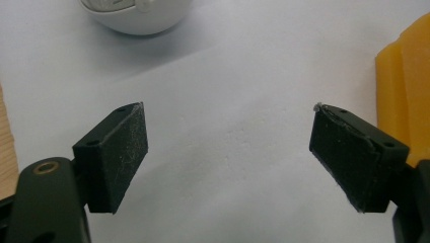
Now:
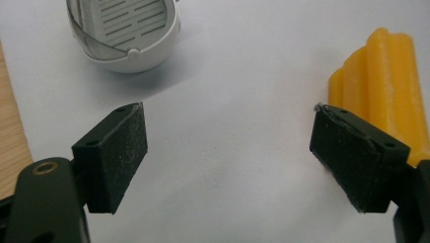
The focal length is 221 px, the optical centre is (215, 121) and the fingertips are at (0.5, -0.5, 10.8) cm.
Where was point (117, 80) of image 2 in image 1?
[119, 44]
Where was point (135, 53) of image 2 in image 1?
[144, 1]
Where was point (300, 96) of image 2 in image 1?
[342, 75]
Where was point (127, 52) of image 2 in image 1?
[134, 0]
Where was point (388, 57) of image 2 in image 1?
out of view
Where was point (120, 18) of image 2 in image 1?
out of view
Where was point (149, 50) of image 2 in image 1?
[161, 0]
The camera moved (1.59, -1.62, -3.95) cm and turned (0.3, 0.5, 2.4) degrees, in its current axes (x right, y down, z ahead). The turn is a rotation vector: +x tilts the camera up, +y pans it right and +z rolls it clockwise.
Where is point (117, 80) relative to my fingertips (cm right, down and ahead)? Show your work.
Same point in image 1: (119, 44)
Lens distortion: small
Corrected for the turn = (119, 44) rotated by (-0.3, -0.5, -2.4) degrees = (114, 49)
Shift in y = 49 - 80 = -31 px
Pixels from centre = 49 - 121 = -72 px
Depth = (focal length × move down - pixels from centre × move ahead) / shift = (221 × (-1.62) - (-72) × (-3.95)) / (-31) = (-358.02 - 284.4) / (-31) = -642.42 / (-31) = 20.7 cm
Right of the camera = (x - centre x) × depth / focal length = (117 - 215) × 20.7 / 221 = -9.2 cm
Down from the camera = (y - centre y) × depth / focal length = (80 - 121) × 20.7 / 221 = -3.8 cm
From the fingertips = (right, down, depth) - fingertips = (-9.2, -3.8, 20.7) - (0.5, -0.5, 10.8) = (-9.7, -3.3, 9.9) cm
If I closed now, would that point be between the fingertips? no
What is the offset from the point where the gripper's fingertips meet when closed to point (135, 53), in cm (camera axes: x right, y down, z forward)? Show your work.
Same point in image 1: (144, 1)
Lens distortion: small
Corrected for the turn = (144, 1) rotated by (-0.3, -0.5, -2.4) degrees = (137, 5)
Shift in y = 5 - 53 = -48 px
Pixels from centre = 5 - 121 = -116 px
Depth = (focal length × move down - pixels from centre × move ahead) / shift = (221 × (-1.62) - (-116) × (-3.95)) / (-48) = (-358.02 - 458.2) / (-48) = -816.22 / (-48) = 17.0 cm
Right of the camera = (x - centre x) × depth / focal length = (135 - 215) × 17.0 / 221 = -6.2 cm
Down from the camera = (y - centre y) × depth / focal length = (53 - 121) × 17.0 / 221 = -5.2 cm
From the fingertips = (right, down, depth) - fingertips = (-6.2, -5.2, 17.0) - (0.5, -0.5, 10.8) = (-6.7, -4.7, 6.2) cm
If I closed now, would that point be between the fingertips? no
